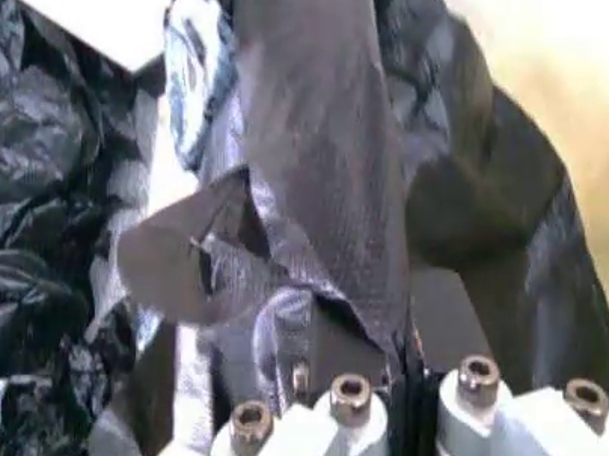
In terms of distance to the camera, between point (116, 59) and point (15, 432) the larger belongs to point (116, 59).
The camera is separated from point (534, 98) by 0.411 metres.
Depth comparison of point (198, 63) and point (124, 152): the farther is point (124, 152).
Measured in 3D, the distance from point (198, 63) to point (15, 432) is 0.606 metres.
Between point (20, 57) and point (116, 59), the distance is 0.127 metres.
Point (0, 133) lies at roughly 0.687 metres from the camera.
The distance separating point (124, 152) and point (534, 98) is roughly 0.606 metres.
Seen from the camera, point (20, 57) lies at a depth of 0.691 metres.
